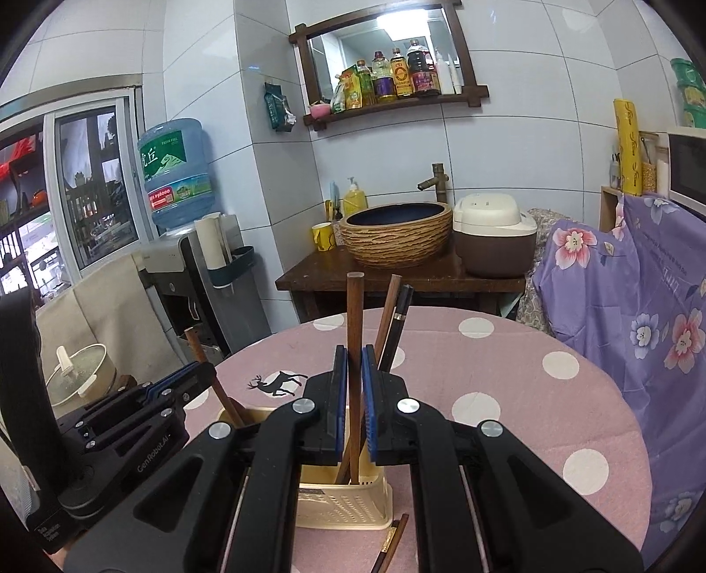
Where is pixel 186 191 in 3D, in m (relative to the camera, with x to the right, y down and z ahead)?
(-0.563, -0.315, 0.752)

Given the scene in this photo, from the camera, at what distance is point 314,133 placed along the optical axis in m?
1.094

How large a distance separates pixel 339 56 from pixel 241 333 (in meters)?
1.272

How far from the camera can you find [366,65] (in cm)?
83.6

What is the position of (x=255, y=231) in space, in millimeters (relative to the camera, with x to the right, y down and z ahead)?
(-360, -196, 942)

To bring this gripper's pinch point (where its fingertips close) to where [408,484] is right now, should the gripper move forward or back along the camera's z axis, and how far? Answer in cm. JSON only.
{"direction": "forward", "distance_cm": 11.8}

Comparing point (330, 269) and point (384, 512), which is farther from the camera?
point (330, 269)

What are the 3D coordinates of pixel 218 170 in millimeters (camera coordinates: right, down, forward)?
(-513, -434, 876)

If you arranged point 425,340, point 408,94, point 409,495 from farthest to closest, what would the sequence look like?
point 408,94 → point 425,340 → point 409,495

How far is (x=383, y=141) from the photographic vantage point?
1013 millimetres

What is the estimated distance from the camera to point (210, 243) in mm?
754

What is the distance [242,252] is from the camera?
91.3cm

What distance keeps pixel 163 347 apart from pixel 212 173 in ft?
2.467

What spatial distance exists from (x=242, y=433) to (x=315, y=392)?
2.9 centimetres

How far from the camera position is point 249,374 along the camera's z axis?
48.3 cm

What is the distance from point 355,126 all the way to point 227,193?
0.599 metres

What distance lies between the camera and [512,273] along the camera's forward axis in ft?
2.040

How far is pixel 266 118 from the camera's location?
0.826 m

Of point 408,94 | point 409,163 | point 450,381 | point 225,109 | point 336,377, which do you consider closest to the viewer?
point 336,377

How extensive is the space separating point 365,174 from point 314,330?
78.6cm

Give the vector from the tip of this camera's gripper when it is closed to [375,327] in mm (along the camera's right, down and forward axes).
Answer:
(44, 54, 432)

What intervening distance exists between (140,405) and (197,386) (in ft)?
0.147

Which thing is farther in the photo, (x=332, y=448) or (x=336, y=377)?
(x=336, y=377)

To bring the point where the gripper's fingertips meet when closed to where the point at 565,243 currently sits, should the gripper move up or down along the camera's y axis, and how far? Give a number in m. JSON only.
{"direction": "up", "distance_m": 0.145}

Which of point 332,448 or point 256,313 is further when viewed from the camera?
point 256,313

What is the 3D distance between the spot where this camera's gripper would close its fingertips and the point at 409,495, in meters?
0.236

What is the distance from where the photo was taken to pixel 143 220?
34.10 inches
